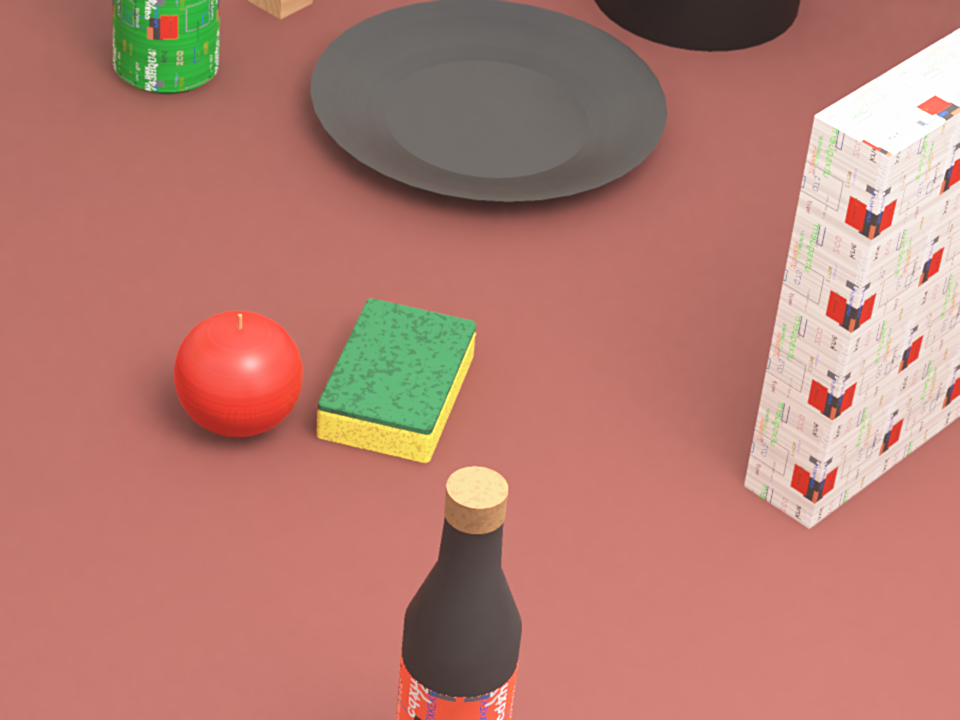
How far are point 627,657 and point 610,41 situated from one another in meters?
0.615

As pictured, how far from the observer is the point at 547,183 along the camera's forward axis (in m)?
1.873

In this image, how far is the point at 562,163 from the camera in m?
1.905

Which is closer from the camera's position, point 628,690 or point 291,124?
point 628,690

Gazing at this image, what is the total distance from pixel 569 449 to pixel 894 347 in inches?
8.53

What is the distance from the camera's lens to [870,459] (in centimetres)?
165.2

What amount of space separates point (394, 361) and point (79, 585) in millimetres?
257

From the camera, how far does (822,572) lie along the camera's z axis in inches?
63.27

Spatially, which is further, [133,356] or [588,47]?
[588,47]

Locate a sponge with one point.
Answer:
(396, 380)

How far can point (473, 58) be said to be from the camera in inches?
78.72

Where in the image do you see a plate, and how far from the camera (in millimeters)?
[488, 100], 1959 millimeters

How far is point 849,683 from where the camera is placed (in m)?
1.538

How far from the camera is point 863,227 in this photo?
1494mm

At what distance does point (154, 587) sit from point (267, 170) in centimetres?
42.1

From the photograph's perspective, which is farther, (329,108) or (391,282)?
(329,108)

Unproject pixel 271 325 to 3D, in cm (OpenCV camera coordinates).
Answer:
(-12.8, -2.1, 163.9)

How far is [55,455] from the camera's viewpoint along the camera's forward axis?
1634 millimetres

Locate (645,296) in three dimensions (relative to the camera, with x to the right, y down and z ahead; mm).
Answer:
(111, -43, 1801)
